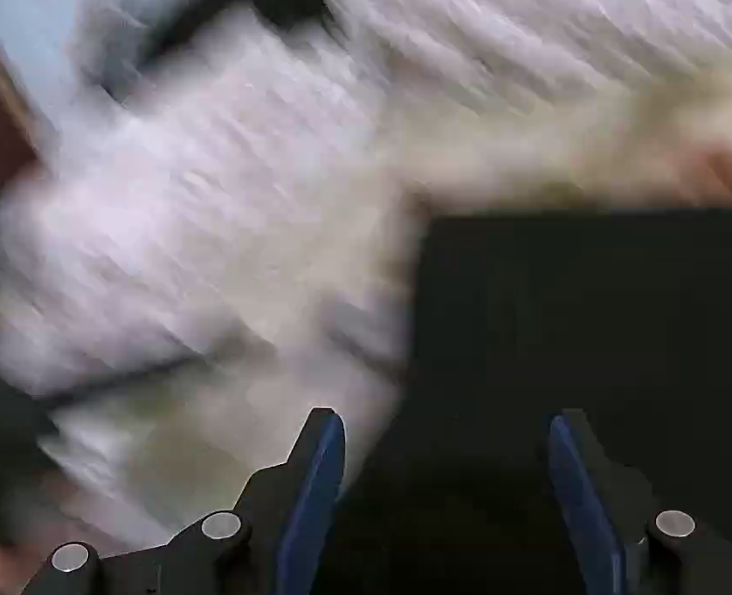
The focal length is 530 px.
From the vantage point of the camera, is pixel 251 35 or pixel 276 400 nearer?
pixel 276 400

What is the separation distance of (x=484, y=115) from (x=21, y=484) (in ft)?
1.591

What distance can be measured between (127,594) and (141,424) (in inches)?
12.15

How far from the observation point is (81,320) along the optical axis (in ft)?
1.470

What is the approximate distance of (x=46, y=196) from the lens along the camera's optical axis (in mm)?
461

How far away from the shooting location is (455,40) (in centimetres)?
52.3

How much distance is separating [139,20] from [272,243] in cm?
38.4

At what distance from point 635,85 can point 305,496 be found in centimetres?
43.1

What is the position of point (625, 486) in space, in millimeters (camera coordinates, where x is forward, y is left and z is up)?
(80, -44, -34)

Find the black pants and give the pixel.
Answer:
(661, 364)

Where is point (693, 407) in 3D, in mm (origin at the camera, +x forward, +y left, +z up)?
(157, -113, -40)

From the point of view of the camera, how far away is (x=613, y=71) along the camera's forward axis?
442mm

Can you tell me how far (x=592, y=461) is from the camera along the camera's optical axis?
0.293ft

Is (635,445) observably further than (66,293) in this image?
No

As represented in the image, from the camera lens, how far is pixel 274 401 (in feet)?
0.972

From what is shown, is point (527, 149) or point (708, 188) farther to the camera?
point (527, 149)

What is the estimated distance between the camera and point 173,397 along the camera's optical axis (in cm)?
34.7

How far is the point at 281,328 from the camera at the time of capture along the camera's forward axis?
34.9cm
